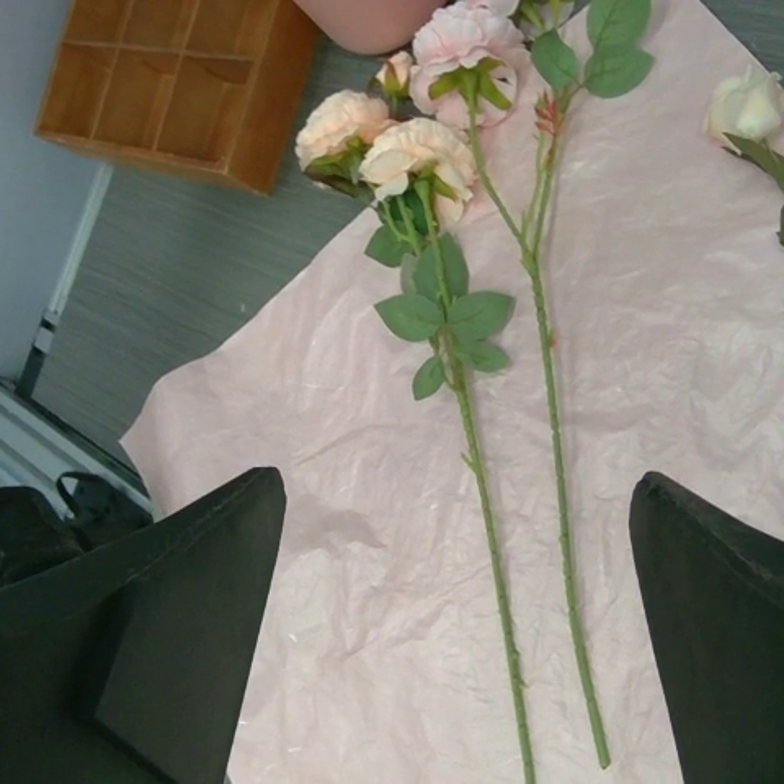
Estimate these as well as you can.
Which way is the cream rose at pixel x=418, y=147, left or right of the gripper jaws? left
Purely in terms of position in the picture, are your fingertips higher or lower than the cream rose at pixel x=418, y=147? lower
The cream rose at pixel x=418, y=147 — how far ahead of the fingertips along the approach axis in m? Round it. 0.33 meters
